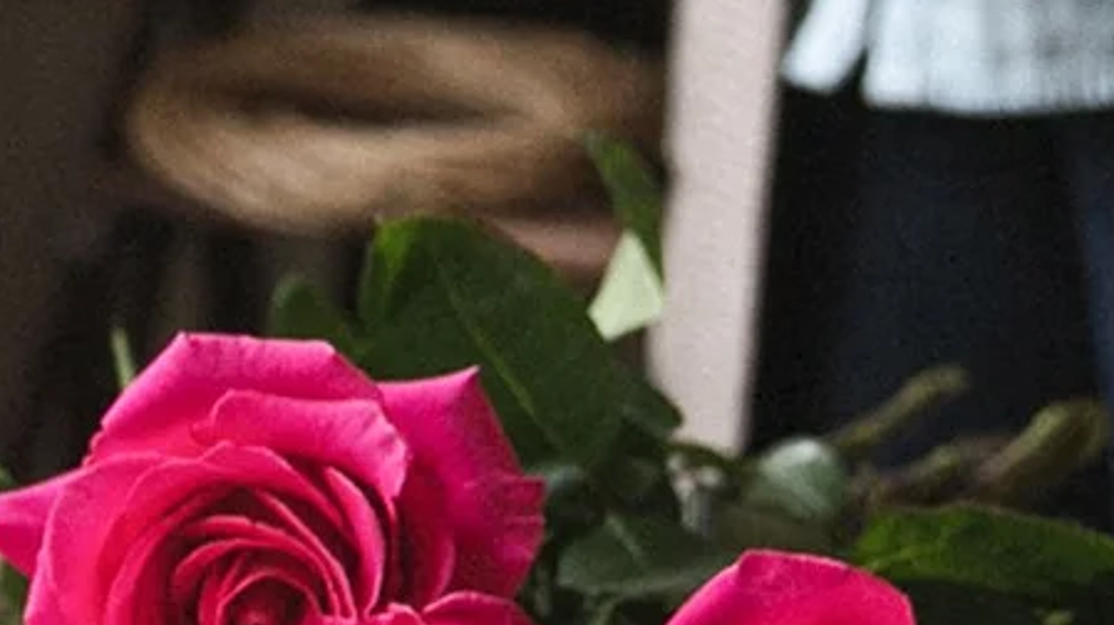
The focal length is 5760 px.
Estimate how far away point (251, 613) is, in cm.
99.4
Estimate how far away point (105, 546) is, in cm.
99.7
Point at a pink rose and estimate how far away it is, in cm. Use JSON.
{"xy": [254, 527], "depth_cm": 99.4}
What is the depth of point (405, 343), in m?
1.06
